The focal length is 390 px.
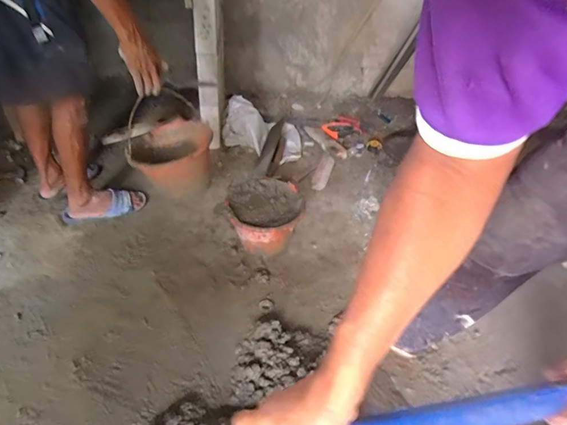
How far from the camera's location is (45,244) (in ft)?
3.739

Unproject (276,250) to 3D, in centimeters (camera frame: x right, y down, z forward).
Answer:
(-2.4, 11.7, 120.9)

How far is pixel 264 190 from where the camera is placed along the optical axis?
3.835 feet

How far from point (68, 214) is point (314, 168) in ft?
2.874

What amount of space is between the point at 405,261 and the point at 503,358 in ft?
2.660

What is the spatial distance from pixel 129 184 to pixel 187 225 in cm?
29.0

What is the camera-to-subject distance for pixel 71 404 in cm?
80.7

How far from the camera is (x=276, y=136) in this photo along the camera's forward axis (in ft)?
5.243

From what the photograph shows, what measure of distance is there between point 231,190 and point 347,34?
0.948m

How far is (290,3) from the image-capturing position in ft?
5.173

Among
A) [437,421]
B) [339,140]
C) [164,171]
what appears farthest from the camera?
[339,140]

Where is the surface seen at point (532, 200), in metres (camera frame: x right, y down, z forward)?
(0.354, -0.017, 0.579)

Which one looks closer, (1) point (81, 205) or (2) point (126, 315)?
(2) point (126, 315)

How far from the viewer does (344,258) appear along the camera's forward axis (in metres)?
1.207

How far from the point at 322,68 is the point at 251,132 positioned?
1.730 ft

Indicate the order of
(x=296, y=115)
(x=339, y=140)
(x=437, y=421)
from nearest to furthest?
(x=437, y=421)
(x=339, y=140)
(x=296, y=115)

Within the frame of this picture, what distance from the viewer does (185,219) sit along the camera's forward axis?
1.218 m

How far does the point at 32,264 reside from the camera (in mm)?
1080

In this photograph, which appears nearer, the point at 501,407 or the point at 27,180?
the point at 501,407

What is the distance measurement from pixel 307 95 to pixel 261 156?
0.537 meters

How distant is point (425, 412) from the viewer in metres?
0.400

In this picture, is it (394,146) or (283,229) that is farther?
(394,146)

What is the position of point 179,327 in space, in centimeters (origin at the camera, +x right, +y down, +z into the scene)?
(-26.6, 29.3, 98.6)
